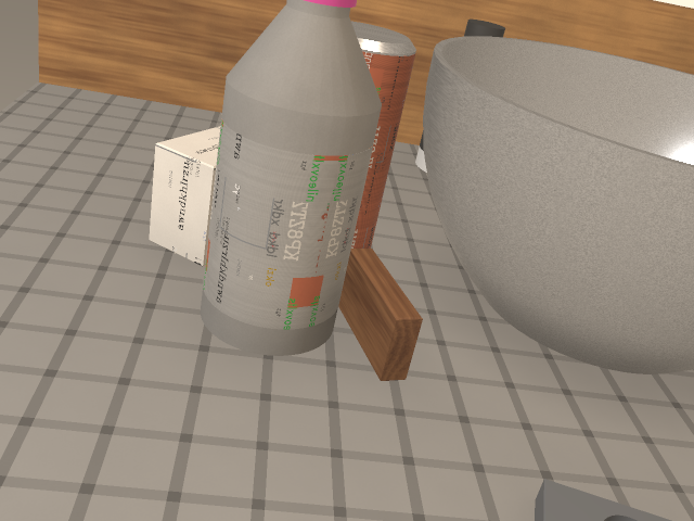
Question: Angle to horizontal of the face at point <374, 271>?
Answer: roughly 1 deg

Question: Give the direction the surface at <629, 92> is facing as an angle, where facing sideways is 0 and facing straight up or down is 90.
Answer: roughly 7 deg

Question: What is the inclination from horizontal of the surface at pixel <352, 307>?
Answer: roughly 90 deg

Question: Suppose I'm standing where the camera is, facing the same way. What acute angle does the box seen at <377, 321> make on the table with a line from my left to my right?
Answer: roughly 71 deg

